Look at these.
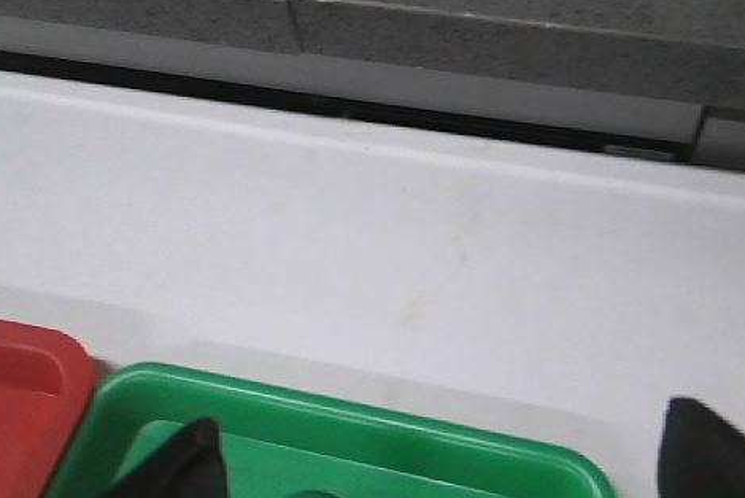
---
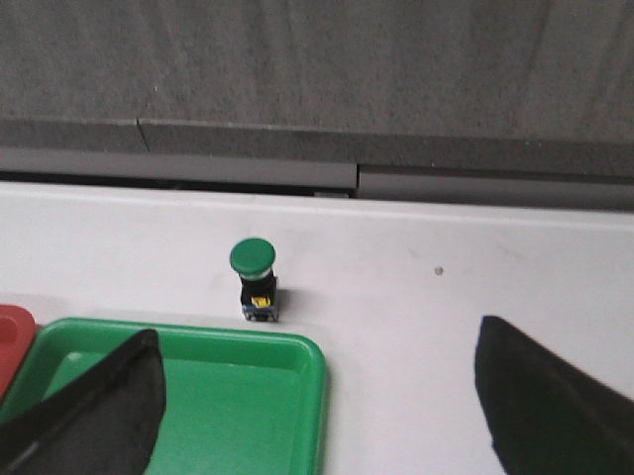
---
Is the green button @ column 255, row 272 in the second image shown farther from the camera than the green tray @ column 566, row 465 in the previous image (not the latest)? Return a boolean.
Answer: True
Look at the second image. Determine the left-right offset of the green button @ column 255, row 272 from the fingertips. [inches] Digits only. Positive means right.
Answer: -2.1
